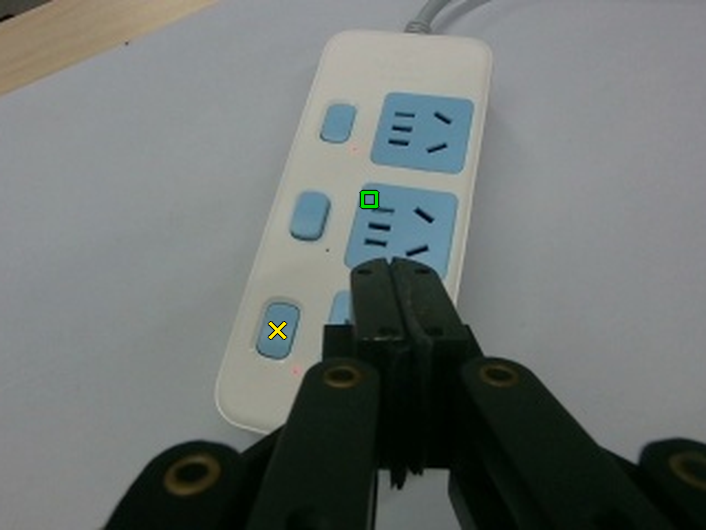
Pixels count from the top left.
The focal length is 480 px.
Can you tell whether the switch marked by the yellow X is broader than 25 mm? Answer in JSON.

{"answer": false}

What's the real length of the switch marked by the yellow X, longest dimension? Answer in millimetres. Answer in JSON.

{"answer_mm": 18}

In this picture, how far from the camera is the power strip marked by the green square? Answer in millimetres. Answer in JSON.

{"answer_mm": 170}

